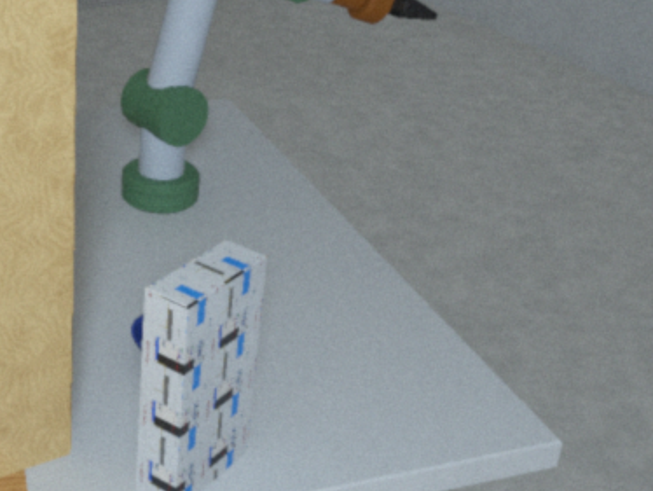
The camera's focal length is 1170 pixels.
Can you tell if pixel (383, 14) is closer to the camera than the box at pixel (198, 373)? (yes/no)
No
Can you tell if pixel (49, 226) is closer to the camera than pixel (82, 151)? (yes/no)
Yes
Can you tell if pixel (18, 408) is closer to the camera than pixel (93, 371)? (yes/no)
Yes
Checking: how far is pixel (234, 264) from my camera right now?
I'd say 836 millimetres.
